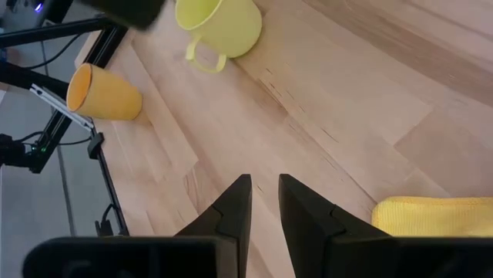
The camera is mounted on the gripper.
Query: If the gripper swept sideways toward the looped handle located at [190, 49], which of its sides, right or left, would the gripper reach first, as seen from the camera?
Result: Right.
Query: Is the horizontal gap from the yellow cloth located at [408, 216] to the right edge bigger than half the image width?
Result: No.
